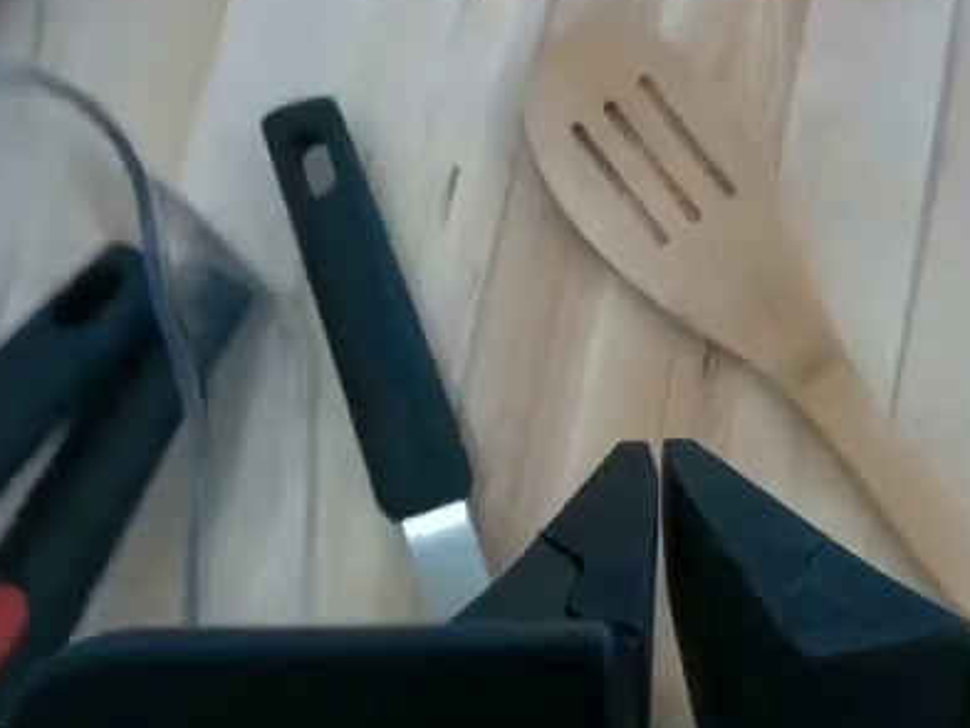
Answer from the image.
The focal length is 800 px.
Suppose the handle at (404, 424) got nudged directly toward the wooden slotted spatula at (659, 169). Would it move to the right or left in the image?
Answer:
right
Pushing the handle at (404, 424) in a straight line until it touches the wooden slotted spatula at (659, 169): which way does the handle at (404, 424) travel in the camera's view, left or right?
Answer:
right
